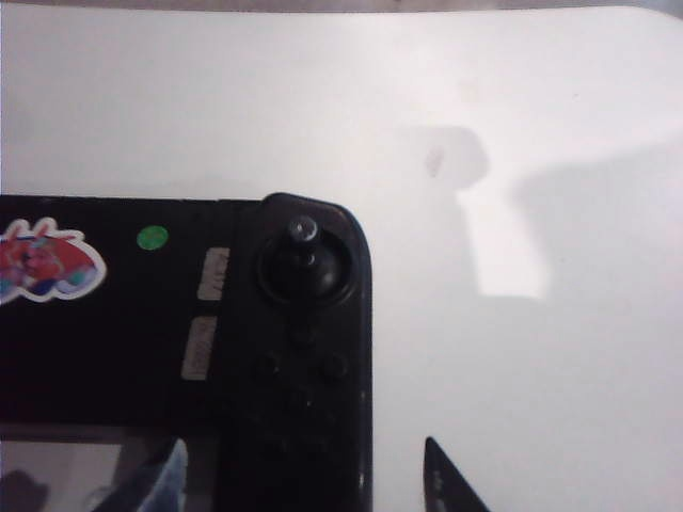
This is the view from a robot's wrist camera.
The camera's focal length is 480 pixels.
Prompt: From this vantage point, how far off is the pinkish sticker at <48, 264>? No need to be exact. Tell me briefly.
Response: About 159 millimetres from the camera.

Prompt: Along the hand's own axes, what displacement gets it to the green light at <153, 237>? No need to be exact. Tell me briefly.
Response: About 59 millimetres to the left, 1 millimetre up and 80 millimetres forward.

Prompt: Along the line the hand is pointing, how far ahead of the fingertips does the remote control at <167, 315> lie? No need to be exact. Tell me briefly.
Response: The remote control at <167, 315>: 55 millimetres.

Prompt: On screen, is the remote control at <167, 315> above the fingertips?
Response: Yes.

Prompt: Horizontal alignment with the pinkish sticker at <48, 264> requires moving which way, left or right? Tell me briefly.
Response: My answer: left.

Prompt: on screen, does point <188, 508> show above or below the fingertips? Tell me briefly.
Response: In the image, point <188, 508> is below the fingertips.

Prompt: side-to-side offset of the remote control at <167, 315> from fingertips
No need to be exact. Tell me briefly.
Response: 48 millimetres to the left.

